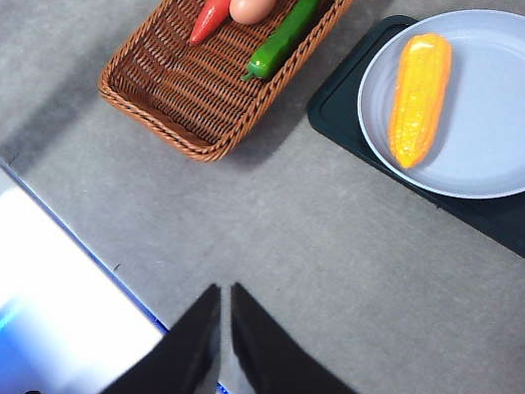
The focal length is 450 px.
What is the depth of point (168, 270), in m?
0.47
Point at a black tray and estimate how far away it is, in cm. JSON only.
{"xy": [506, 219], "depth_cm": 39.7}
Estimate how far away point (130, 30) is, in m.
0.61
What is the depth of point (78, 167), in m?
0.55
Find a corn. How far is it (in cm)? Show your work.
Location: (426, 58)
Edges: (408, 168), (430, 33)
Span in pixels = √((430 − 408)² + (168 − 33)²) = 137 px
True span ≈ 13.2 cm
Distance from the camera = focal length × true span ÷ span in pixels = 450 × 13.2 ÷ 137 = 43.4 cm
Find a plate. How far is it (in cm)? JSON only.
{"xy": [481, 156], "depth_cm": 41.9}
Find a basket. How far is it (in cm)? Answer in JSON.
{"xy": [182, 89], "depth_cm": 53.9}
